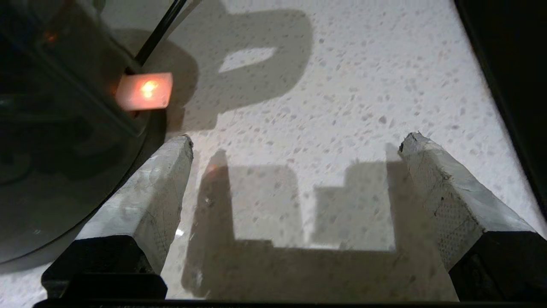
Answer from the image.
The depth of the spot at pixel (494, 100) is 139 mm.
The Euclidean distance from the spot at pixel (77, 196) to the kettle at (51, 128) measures 39 mm.
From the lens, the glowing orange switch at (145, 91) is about 126 mm away.
